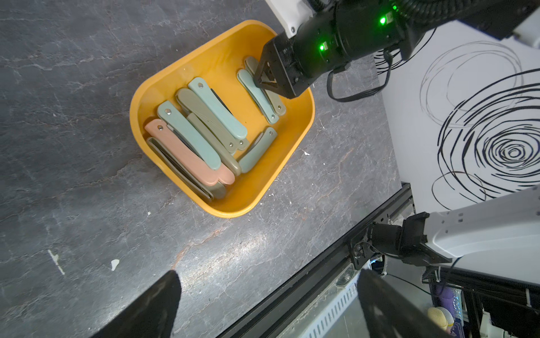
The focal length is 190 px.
For alignment with the mustard-yellow storage box at pixel column 295, row 138, the direction of travel is right.
I need to move sideways to line up with the olive-green fruit knife at pixel column 279, row 104, and the move is 2.0 centimetres right.
The remaining forward travel before the fingers are even with the olive-green fruit knife at pixel column 279, row 104 is 27.8 centimetres.
Ignoring sideways offset, the mustard-yellow storage box at pixel column 295, row 138 is ahead of the fingertips along the approach axis by 21.9 centimetres.
